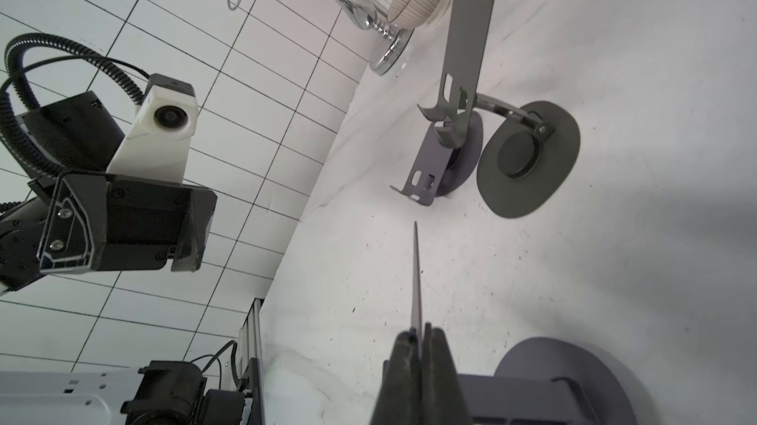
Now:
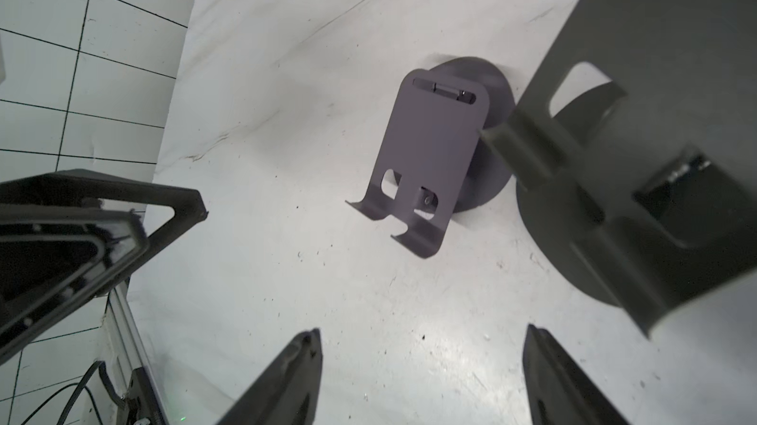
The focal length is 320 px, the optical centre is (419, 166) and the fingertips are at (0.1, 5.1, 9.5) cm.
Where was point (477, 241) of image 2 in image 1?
[455, 204]
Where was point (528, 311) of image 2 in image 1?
[474, 236]
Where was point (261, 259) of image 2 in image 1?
[346, 255]
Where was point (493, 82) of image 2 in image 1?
[474, 124]
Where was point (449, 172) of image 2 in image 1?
[439, 165]
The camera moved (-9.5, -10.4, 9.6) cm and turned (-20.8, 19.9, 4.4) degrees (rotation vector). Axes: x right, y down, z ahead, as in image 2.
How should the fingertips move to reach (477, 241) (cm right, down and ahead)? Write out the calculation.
In image 1: (455, 204)
Lens distortion: small
Without the rotation = (455, 204) rotated by (20.8, -19.9, -4.4) degrees = (339, 86)
Parallax in y = 86 - 241 = -155 px
Pixels from centre = 86 - 166 = -80 px
Depth = (focal length * move down - pixels from centre * move ahead) / parallax = (320 * (-10.4) - (-80) * 9.6) / (-155) = (-3328 - (-768)) / (-155) = -2560 / (-155) = 16.5 cm
Right of the camera ~ 3.0 cm
Down from the camera ~ 3.6 cm
From the fingertips = (right, down, depth) - fingertips = (3.0, 3.6, 16.5) - (0.1, 5.1, 9.5) = (2.9, -1.5, 7.0) cm
Between the fingers? no
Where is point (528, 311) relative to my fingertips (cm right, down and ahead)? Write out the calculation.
In image 1: (474, 236)
Lens distortion: small
Without the rotation = (474, 236) rotated by (20.8, -19.9, -4.4) degrees = (361, 117)
Parallax in y = 117 - 311 = -194 px
Pixels from centre = 117 - 166 = -49 px
Depth = (focal length * move down - pixels from centre * move ahead) / parallax = (320 * (-10.4) - (-49) * 9.6) / (-194) = (-3328 - (-470.4)) / (-194) = -2857.6 / (-194) = 14.7 cm
Right of the camera ~ 5.0 cm
Down from the camera ~ 6.2 cm
From the fingertips = (right, down, depth) - fingertips = (5.0, 6.2, 14.7) - (0.1, 5.1, 9.5) = (4.9, 1.1, 5.2) cm
Between the fingers? no
